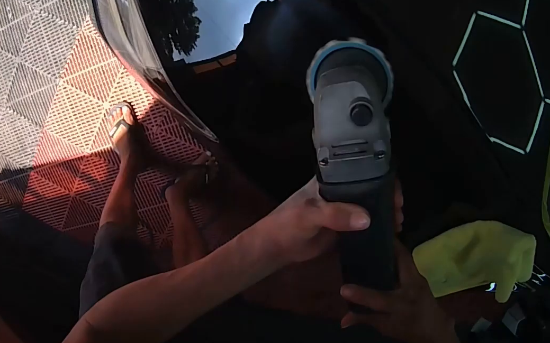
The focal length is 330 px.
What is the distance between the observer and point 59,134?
3.254ft

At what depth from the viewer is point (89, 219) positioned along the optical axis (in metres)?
1.14

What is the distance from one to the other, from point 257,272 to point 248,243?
0.03 meters

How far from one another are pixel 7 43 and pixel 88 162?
1.852 feet

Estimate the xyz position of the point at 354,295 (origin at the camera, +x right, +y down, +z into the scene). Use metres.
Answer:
(0.083, 0.127, 0.305)

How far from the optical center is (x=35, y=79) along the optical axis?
0.89m

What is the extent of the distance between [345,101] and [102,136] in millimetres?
1035

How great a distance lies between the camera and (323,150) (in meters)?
0.25

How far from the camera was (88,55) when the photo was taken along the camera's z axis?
35.58 inches

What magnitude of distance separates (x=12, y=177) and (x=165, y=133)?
70.7 centimetres

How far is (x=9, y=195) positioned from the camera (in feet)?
3.39

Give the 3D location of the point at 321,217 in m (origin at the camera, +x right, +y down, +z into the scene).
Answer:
(0.038, 0.038, 0.263)

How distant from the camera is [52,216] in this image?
111.0 centimetres

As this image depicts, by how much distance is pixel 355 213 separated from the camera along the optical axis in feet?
0.82

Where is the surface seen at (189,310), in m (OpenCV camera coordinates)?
(-0.082, 0.149, 0.310)

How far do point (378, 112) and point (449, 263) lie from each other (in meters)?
0.34

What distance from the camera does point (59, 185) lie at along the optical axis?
3.504 ft
